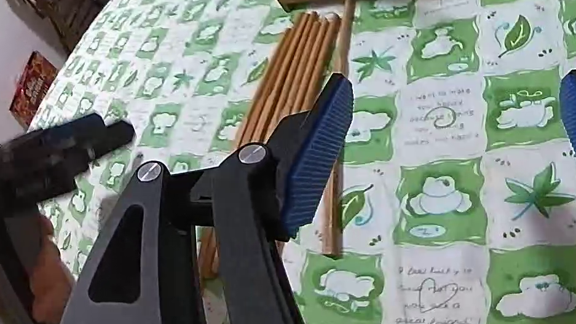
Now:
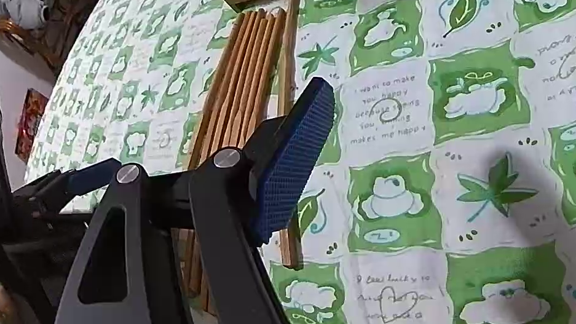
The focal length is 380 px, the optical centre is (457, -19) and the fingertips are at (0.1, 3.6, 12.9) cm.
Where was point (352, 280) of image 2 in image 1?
[394, 270]
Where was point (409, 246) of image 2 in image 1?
[454, 241]
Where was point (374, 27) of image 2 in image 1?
[431, 41]
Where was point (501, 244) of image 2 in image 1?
[541, 242]
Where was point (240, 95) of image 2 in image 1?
[288, 91]
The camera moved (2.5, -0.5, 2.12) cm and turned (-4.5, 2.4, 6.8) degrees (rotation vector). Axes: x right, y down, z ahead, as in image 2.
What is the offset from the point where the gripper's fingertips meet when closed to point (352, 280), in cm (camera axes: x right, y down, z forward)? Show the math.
Match in image 1: (394, 270)
Lens distortion: too large to triangulate
Estimated depth ≈ 11.9 cm
Right of the camera ≈ -4.4 cm
Down from the camera ≈ 12.6 cm
From the fingertips = (right, down, depth) − fingertips = (-4.4, 12.6, 11.9) − (0.1, 3.6, 12.9) = (-4.5, 9.0, -1.0) cm
Between the fingers? no
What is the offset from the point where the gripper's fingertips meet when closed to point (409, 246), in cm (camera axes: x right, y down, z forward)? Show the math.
Match in image 1: (454, 241)
Lens distortion: too large to triangulate
Estimated depth ≈ 12.6 cm
Right of the camera ≈ -1.9 cm
Down from the camera ≈ 10.8 cm
From the fingertips = (right, down, depth) − fingertips = (-1.9, 10.8, 12.6) − (0.1, 3.6, 12.9) = (-2.0, 7.2, -0.3) cm
Between the fingers? no
